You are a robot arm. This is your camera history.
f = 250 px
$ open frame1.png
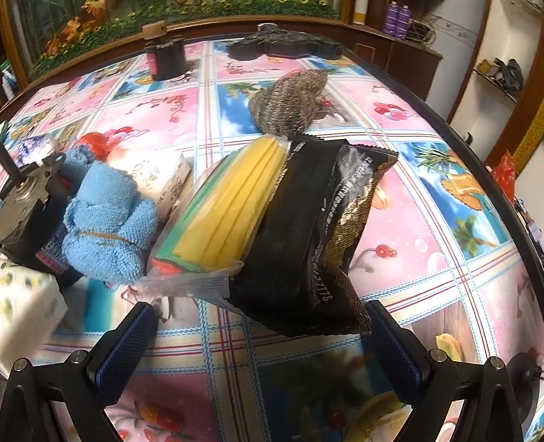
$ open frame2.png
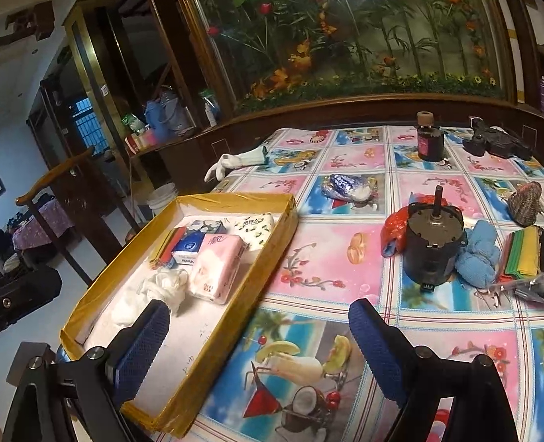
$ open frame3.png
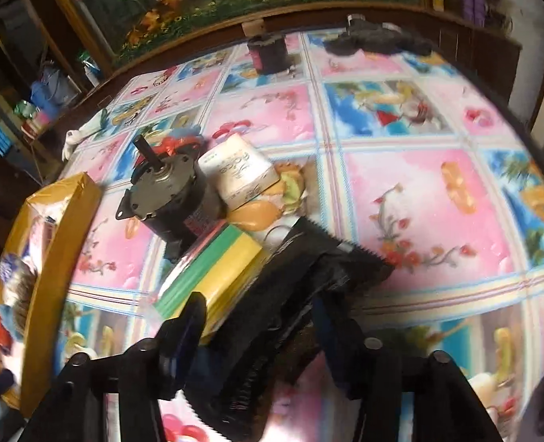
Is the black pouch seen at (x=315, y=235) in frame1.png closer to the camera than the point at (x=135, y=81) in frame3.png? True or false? True
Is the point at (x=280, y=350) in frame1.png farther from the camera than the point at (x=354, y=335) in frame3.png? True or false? True
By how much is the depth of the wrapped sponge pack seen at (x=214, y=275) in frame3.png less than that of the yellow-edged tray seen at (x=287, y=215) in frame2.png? 16.8 centimeters
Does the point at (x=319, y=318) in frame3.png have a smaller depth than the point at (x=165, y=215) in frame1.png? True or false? True
